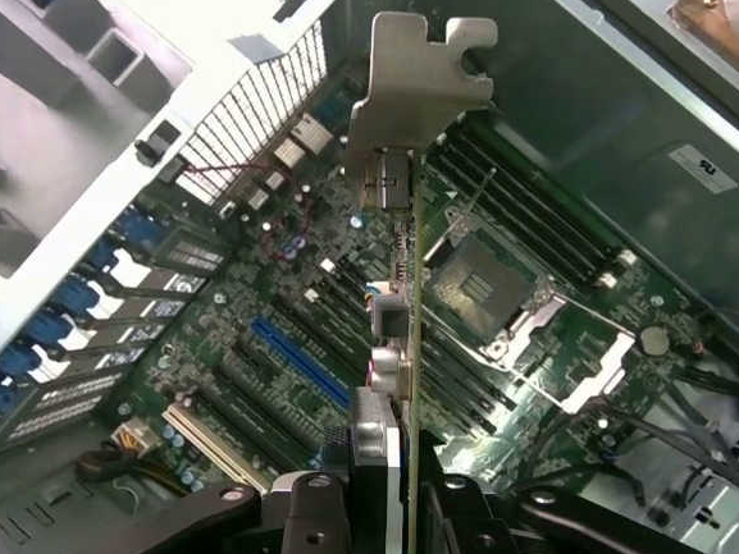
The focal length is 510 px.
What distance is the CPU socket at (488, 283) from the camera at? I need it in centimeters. 34.6 cm
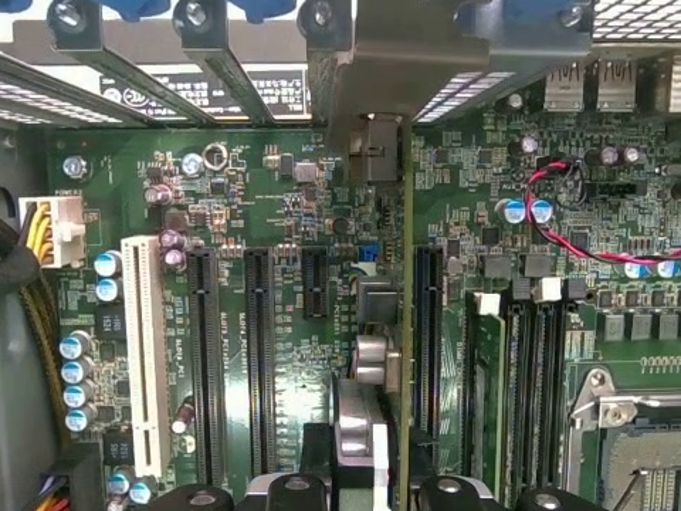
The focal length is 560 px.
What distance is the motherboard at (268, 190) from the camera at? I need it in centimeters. 20.2 cm
